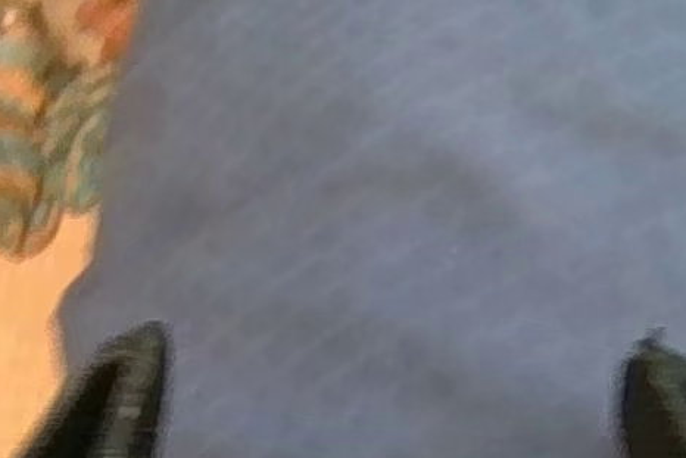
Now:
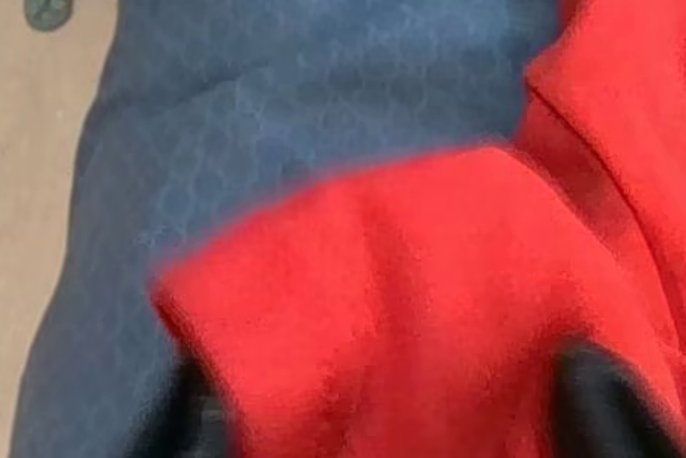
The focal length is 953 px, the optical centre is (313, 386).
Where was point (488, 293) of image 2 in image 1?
out of view
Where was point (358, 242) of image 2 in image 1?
out of view
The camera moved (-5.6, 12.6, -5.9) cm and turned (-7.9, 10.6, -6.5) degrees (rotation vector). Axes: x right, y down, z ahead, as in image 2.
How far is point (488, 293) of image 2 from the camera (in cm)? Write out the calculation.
Match in image 1: out of view, so can't triangulate
Estimated depth ≈ 12.1 cm
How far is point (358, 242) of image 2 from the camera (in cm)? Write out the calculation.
Match in image 1: out of view, so can't triangulate
Estimated depth ≈ 12.2 cm
